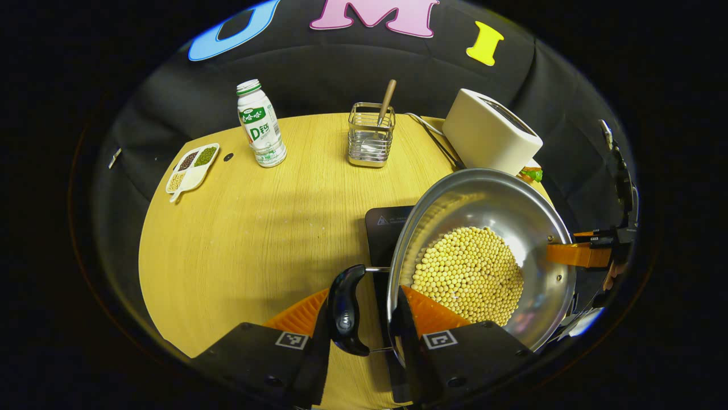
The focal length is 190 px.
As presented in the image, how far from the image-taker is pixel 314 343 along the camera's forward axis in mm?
63

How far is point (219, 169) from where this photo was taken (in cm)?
31.8

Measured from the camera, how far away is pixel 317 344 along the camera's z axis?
6.4 cm

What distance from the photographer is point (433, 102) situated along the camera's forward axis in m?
0.467

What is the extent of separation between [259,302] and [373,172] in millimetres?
310

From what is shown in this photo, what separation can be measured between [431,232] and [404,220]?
0.037 meters

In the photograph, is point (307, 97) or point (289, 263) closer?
point (289, 263)

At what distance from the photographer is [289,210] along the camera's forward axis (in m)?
0.277

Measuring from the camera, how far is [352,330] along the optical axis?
0.092 m

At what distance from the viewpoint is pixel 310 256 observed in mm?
239

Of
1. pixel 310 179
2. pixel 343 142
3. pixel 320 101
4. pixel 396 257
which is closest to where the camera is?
pixel 396 257

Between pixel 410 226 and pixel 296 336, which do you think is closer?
pixel 296 336

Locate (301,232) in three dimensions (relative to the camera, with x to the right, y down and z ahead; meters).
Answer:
(-0.094, 0.039, 0.258)

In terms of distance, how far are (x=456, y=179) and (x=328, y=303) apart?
17.0 cm

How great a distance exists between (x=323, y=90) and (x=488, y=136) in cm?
44.6

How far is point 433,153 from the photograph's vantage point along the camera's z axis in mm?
378

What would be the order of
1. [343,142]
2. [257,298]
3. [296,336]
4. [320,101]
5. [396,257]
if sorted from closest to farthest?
[296,336], [396,257], [257,298], [343,142], [320,101]

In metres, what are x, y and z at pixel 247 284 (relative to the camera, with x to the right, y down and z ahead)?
(-0.169, 0.124, 0.205)

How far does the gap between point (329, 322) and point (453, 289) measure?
0.489 ft

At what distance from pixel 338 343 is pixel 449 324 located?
68 millimetres

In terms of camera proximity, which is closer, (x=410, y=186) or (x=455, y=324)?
(x=455, y=324)

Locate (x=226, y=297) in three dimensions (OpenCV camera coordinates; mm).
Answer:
(-209, 152, 186)

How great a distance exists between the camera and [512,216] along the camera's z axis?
0.200 m
